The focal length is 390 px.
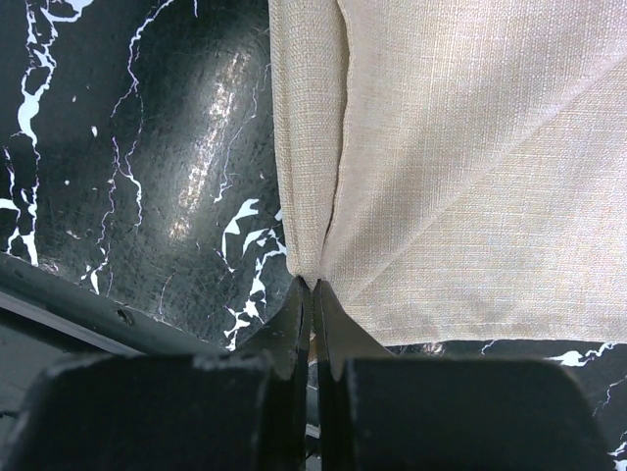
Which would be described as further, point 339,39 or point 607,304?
point 607,304

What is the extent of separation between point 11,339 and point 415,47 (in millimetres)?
255

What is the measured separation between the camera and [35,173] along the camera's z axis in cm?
18.1

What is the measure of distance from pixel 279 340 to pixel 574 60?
150 mm

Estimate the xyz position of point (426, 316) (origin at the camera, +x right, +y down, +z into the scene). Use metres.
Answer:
(0.053, 0.037, 0.186)

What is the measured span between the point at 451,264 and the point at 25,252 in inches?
8.39

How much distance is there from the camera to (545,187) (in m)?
0.163

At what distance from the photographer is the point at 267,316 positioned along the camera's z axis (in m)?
0.197

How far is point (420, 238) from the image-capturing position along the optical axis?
17.4cm

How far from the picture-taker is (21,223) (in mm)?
190

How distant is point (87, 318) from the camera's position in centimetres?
21.0

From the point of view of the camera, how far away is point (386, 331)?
18.9cm

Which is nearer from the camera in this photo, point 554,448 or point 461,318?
point 554,448

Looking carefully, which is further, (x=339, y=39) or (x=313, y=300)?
(x=339, y=39)

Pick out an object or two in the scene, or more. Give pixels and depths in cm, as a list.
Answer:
- napkin (470,147): 15.7 cm

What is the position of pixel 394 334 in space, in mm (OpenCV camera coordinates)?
(38, 47, 190)

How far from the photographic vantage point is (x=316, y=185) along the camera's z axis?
0.494 ft

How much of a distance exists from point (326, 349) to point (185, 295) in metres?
0.134
